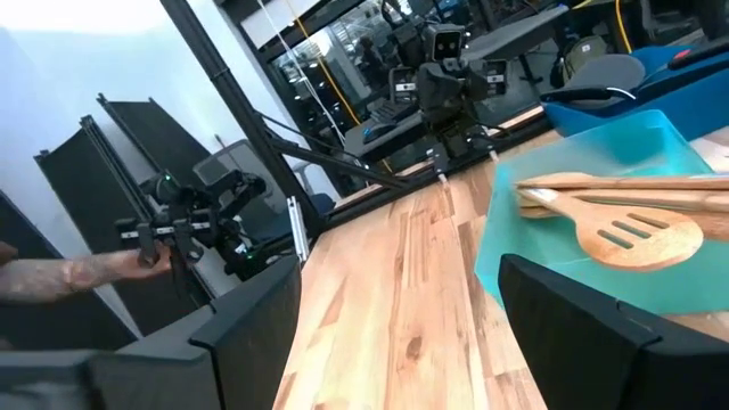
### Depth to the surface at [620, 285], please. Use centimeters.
roughly 28.3 cm

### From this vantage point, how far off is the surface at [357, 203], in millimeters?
roughly 860 mm

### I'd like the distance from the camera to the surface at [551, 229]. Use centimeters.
roughly 43.1 cm

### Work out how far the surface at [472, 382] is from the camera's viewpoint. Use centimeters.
roughly 30.3 cm

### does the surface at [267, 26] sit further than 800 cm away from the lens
nope

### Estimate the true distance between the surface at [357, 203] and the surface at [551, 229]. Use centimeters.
roughly 49.6 cm

